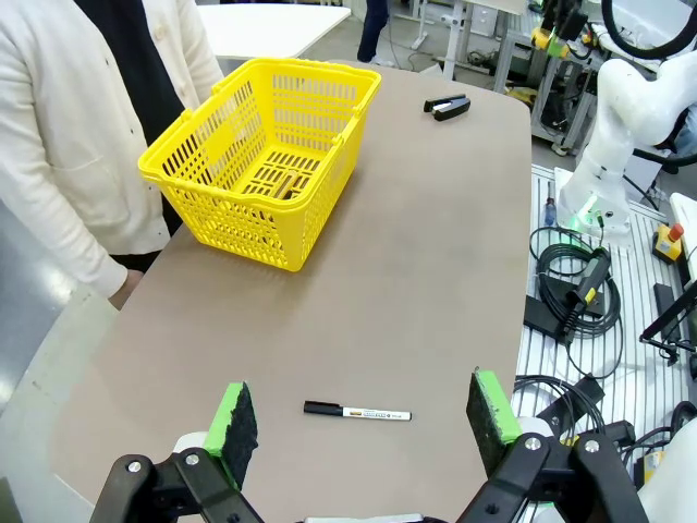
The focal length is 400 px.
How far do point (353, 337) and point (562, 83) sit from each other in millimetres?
2782

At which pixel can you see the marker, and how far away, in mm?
(358, 412), 477 mm

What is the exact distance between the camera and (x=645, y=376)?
0.640 m

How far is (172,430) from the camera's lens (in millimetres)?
457

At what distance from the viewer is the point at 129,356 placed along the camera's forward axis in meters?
0.513

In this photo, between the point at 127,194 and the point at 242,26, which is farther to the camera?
the point at 242,26

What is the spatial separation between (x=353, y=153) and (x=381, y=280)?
0.222m

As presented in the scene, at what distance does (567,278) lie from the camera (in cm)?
78.2

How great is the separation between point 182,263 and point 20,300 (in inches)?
67.70

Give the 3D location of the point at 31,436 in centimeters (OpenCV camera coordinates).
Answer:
(-133.8, 72.1, 115.8)

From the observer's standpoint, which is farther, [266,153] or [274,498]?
[266,153]

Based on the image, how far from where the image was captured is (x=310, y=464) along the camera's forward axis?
44.1 centimetres

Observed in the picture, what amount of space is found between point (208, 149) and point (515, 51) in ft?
10.655

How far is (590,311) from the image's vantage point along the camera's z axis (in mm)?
720

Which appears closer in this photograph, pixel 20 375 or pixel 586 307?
pixel 586 307

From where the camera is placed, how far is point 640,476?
49.3cm

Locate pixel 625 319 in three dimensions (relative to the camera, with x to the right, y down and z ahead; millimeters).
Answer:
(621, 120, 718)

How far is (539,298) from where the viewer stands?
29.53 inches
